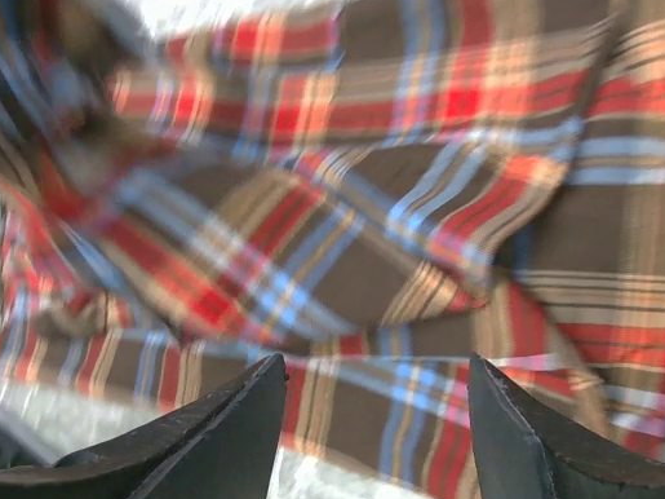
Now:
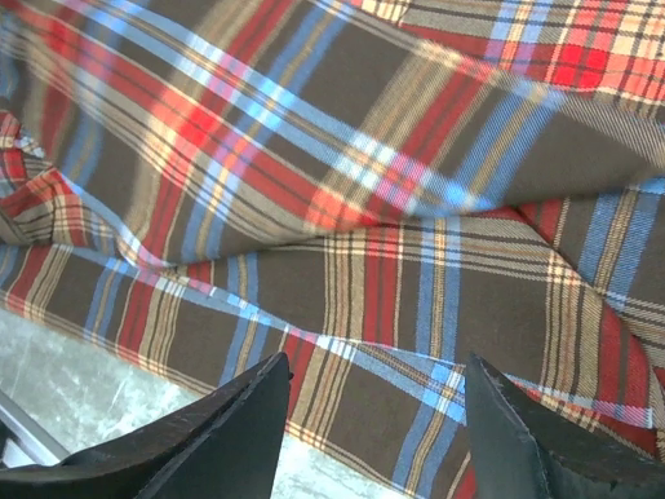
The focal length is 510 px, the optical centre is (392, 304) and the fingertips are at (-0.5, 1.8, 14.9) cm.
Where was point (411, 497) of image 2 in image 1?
[399, 485]
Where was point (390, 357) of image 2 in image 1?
[365, 365]
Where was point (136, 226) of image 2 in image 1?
[162, 299]
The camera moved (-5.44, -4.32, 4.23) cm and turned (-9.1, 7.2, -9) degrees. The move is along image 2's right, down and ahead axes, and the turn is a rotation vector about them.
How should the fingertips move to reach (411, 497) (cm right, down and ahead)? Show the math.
Match in image 1: (399, 485)
Lens distortion: small
Without the rotation = (399, 485) rotated by (9.1, -7.2, 9) degrees = (314, 393)
Parallax in y = 393 - 497 = -104 px
Pixels from centre = 393 - 304 = 89 px
Depth = (focal length * move down - pixels from centre * move ahead) / parallax = (510 * (-4.32) - 89 * 4.23) / (-104) = (-2203.2 - 376.47) / (-104) = -2579.67 / (-104) = 24.8 cm
Right of the camera = (x - centre x) * depth / focal length = (411 - 392) * 24.8 / 510 = 0.9 cm
Down from the camera = (y - centre y) * depth / focal length = (497 - 304) * 24.8 / 510 = 9.4 cm
From the fingertips = (right, down, depth) - fingertips = (0.9, 9.4, 24.8) - (-0.5, 1.8, 14.9) = (1.4, 7.6, 9.9) cm
Would closing now pinch that exact spot? no
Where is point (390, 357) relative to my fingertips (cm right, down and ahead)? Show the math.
Match in image 1: (365, 365)
Lens distortion: small
Without the rotation = (365, 365) rotated by (9.1, -7.2, 9) degrees = (297, 274)
Parallax in x = 297 - 390 = -93 px
Pixels from centre = 297 - 392 = -95 px
Depth = (focal length * move right - pixels from centre * move ahead) / parallax = (510 * (-5.44) - (-95) * 4.23) / (-93) = (-2774.4 - (-401.85)) / (-93) = -2372.55 / (-93) = 25.5 cm
Right of the camera = (x - centre x) * depth / focal length = (390 - 392) * 25.5 / 510 = -0.1 cm
Down from the camera = (y - centre y) * depth / focal length = (357 - 304) * 25.5 / 510 = 2.6 cm
From the fingertips = (right, down, depth) - fingertips = (-0.1, 2.6, 25.5) - (-0.5, 1.8, 14.9) = (0.4, 0.8, 10.6) cm
Would closing now pinch that exact spot? no
